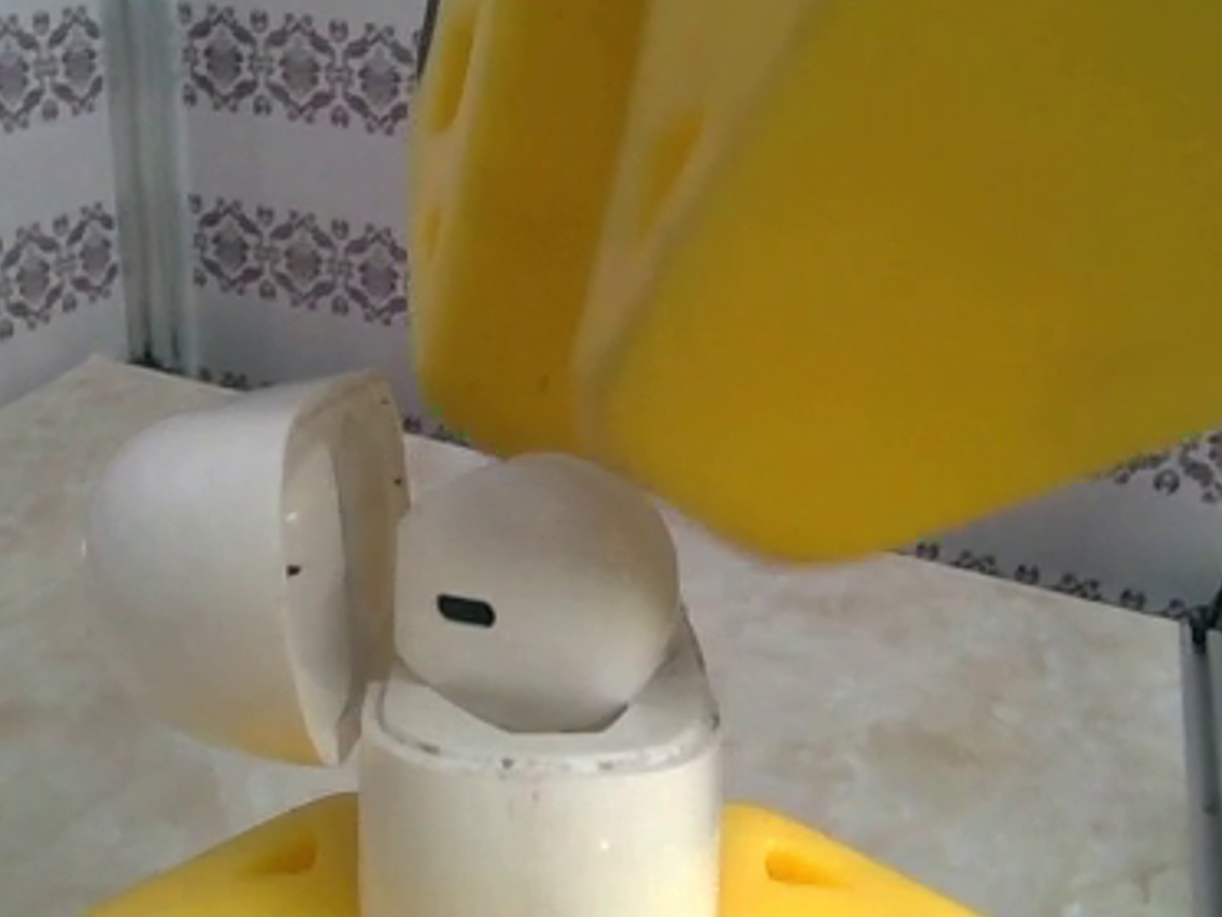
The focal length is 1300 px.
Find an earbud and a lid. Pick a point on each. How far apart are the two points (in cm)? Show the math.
Earbud: pixel (537, 566), depth ≈ 7.3 cm
Lid: pixel (244, 517), depth ≈ 8.0 cm
Offset in the image plane ≈ 1.8 cm
Depth offset = 8.0 − 7.3 = 0.7 cm
Straight-line distance = √(offset in the image plane² + depth offset²) = √(1.8² + 0.7²) = 1.9 cm
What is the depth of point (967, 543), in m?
0.781
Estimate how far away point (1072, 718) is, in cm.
59.5
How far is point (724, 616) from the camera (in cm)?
65.9
